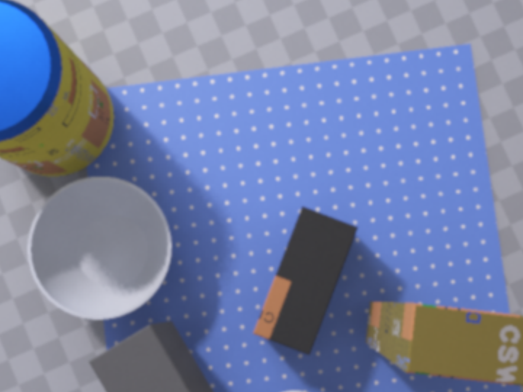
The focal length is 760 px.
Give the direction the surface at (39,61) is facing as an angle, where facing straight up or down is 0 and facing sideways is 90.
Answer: 0°
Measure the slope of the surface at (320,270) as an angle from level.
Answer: 0°
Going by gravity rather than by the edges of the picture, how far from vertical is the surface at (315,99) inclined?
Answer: 90°
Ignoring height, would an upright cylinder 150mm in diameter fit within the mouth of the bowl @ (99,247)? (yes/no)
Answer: no
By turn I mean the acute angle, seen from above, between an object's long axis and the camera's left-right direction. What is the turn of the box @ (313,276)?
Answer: 69°
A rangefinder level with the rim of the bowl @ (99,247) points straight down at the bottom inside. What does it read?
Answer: 29mm
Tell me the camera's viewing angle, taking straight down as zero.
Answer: 9°
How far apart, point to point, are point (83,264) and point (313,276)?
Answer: 145mm
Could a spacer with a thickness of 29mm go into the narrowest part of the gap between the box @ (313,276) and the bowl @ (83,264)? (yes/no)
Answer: yes
